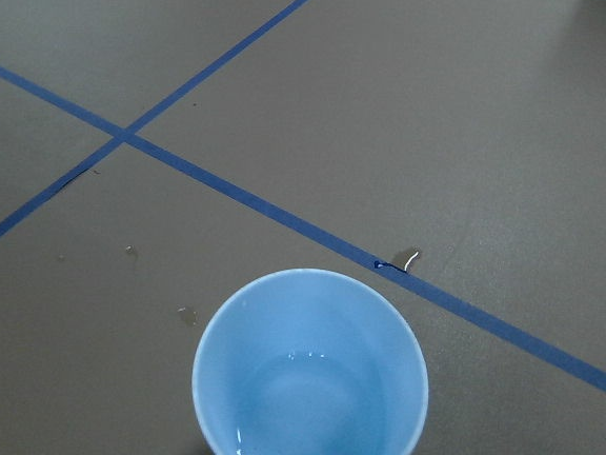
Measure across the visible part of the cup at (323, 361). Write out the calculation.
True size ~ 7.6 cm
Edges: (195, 361), (423, 361)
Apparent size = 423 - 195 = 228 px
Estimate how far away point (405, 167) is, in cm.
33.0
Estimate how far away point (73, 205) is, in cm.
31.8
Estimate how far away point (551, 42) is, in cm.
42.4
